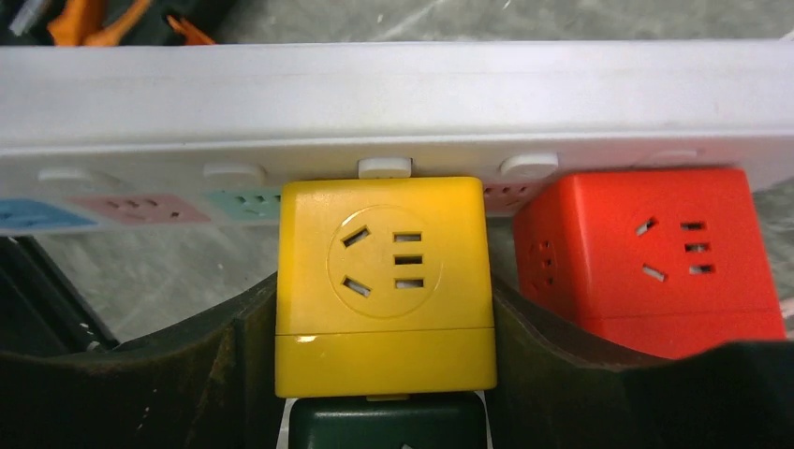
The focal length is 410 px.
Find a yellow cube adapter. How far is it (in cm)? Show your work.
Position in the image: (384, 312)
Endpoints: (378, 179), (386, 393)
Apparent span = √((386 - 378)² + (393 - 179)²) = 214 px
Real span ≈ 5.7 cm
Distance = focal length × real span / apparent span = 410 × 5.7 / 214 = 10.9 cm
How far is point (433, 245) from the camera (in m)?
0.11
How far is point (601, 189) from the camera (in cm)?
11.6
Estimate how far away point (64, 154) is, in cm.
9.6
